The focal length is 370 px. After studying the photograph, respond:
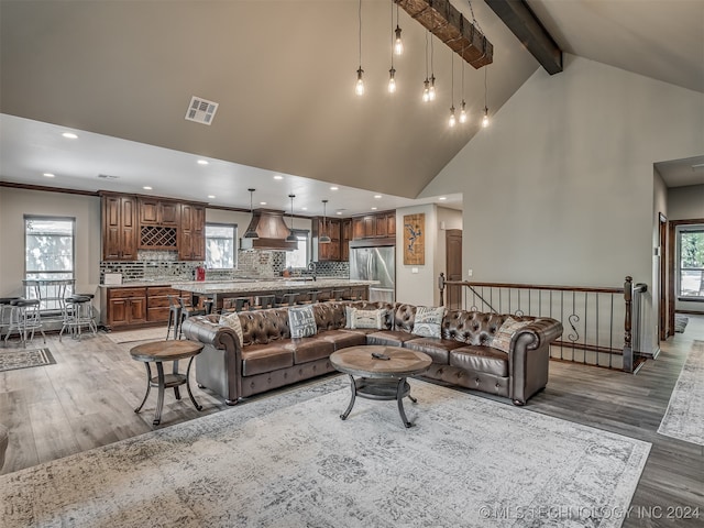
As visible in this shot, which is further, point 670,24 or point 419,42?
point 419,42

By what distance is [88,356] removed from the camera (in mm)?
5441

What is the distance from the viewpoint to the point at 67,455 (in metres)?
2.68

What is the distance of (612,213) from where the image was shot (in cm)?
542

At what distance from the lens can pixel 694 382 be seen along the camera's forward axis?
4270 millimetres

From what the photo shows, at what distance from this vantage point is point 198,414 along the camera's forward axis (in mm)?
3412

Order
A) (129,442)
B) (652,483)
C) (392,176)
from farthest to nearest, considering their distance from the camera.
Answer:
1. (392,176)
2. (129,442)
3. (652,483)

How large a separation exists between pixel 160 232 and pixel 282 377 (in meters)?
5.86

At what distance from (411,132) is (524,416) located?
14.9 feet

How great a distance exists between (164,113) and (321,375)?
11.3 feet

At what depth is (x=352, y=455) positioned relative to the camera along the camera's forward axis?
105 inches

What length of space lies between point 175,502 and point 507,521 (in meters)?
1.86

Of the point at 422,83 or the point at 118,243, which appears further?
the point at 118,243

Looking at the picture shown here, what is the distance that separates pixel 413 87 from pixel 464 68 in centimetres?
82

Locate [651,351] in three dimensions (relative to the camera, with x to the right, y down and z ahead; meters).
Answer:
(4.22, 1.23, 5.28)

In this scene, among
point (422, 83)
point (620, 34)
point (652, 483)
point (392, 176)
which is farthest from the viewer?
point (392, 176)

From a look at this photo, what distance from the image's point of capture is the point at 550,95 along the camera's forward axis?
19.7 ft

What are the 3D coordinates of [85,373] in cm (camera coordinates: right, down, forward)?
(-331, 136, 465)

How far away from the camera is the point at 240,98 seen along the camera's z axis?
4.30m

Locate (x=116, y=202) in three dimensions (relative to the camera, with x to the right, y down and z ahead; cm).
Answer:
(-474, -123, 752)

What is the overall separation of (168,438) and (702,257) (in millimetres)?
11795

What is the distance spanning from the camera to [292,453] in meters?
2.69

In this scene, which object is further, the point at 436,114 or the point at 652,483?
the point at 436,114
